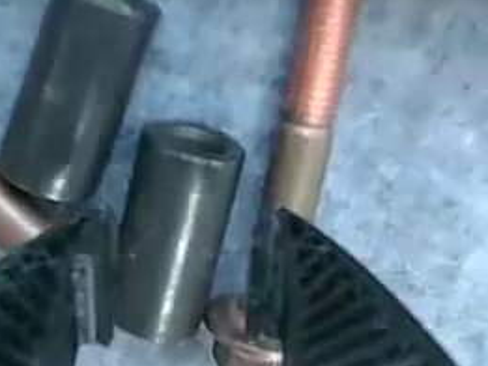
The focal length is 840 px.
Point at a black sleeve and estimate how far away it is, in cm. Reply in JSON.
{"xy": [178, 213], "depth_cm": 13.7}
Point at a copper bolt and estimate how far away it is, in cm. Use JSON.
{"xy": [303, 122], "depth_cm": 14.1}
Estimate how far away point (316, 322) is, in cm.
10.2
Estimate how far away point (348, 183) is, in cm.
15.2
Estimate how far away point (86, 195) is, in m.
0.14
